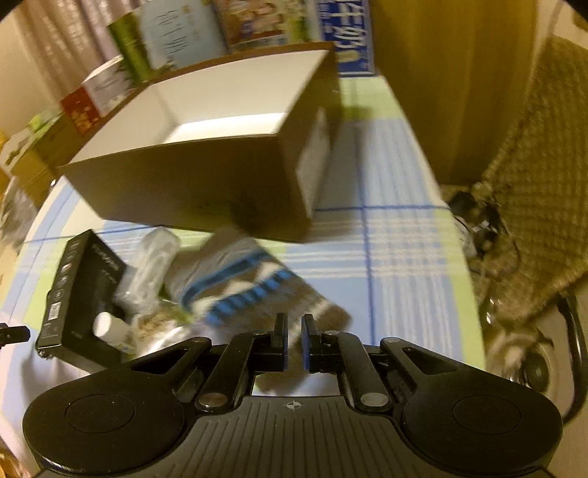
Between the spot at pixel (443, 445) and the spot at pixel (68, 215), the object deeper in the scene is the spot at pixel (68, 215).
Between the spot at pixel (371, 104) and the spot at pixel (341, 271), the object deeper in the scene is the spot at pixel (371, 104).
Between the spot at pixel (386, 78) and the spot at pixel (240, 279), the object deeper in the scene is the spot at pixel (386, 78).
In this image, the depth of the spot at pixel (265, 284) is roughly 212 mm.
